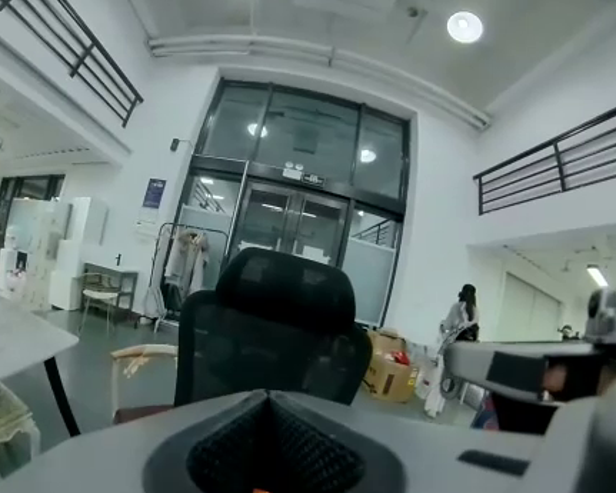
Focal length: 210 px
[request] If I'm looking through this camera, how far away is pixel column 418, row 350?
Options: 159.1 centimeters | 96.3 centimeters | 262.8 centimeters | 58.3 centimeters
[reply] 262.8 centimeters
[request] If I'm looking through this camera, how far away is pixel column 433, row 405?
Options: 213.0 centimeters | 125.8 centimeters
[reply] 213.0 centimeters
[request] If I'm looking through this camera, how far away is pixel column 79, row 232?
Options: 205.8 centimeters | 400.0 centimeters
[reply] 205.8 centimeters
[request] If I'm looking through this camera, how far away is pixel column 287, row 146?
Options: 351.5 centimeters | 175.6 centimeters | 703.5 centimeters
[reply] 351.5 centimeters
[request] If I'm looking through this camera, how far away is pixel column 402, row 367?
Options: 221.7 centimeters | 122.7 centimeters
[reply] 221.7 centimeters
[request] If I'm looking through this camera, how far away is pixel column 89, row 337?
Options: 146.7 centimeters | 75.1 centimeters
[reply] 146.7 centimeters
